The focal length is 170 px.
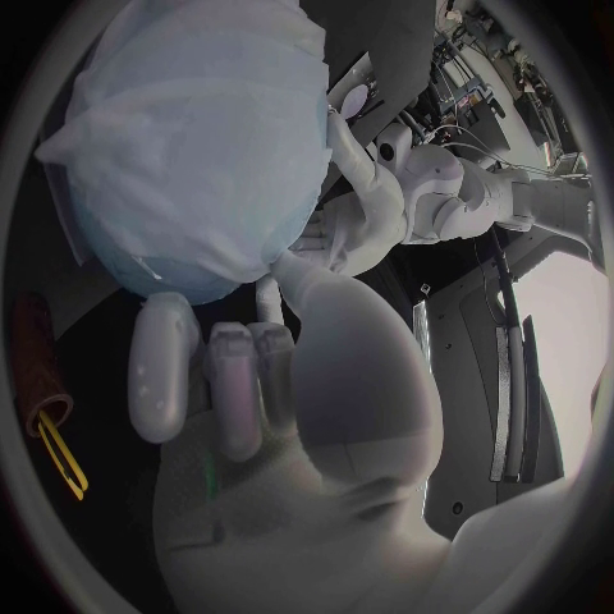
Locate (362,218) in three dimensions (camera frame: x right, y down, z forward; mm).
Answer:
(68, -80, 179)

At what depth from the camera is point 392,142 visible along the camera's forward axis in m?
0.141

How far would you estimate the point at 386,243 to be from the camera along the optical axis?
188 millimetres

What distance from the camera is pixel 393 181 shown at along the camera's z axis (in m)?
0.137

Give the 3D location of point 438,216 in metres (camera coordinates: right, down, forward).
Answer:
(0.167, -0.088, 0.163)

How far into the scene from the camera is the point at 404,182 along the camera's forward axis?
16.0 centimetres

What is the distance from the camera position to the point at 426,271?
2.267 m

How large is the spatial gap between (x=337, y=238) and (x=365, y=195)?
0.060 meters

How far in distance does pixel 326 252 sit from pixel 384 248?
0.073m

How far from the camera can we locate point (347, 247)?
196mm

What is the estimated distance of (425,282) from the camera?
2.337 meters

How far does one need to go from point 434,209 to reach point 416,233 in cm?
4.3

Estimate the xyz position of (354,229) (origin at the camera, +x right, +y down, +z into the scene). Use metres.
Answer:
(0.061, -0.071, 0.188)

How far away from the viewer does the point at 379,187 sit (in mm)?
135

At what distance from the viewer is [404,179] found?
0.159 metres
